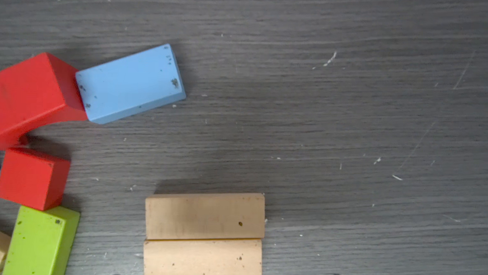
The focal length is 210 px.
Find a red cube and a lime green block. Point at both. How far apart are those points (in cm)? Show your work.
Red cube: pixel (33, 172), depth: about 13.4 cm
Lime green block: pixel (44, 232), depth: about 13.6 cm
Gap in the image plane: about 3.6 cm
Depth gap = 13.6 - 13.4 = 0.2 cm
Straight-line distance = sqrt(gap in the image plane^2 + depth gap^2) = sqrt(3.6^2 + 0.2^2) = 3.6 cm
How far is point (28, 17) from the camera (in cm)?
14.4
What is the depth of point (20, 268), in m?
0.14
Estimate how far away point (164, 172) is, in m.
0.15
